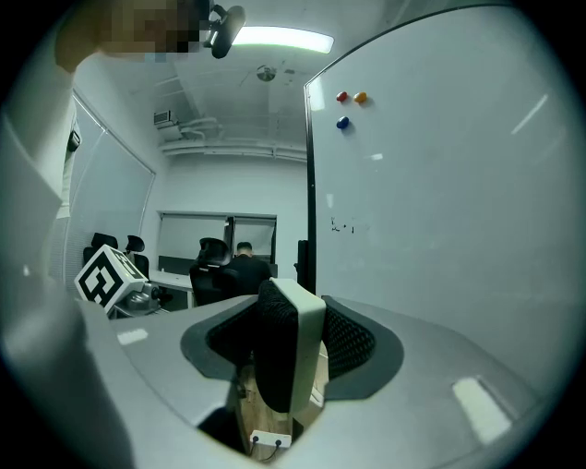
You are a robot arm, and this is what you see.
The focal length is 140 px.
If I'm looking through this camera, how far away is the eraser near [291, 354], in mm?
80
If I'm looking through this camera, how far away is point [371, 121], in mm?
190
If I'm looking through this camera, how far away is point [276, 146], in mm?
2024
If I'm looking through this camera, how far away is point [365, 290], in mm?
180
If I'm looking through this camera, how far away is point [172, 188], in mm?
2067
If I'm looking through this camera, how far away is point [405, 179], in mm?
153
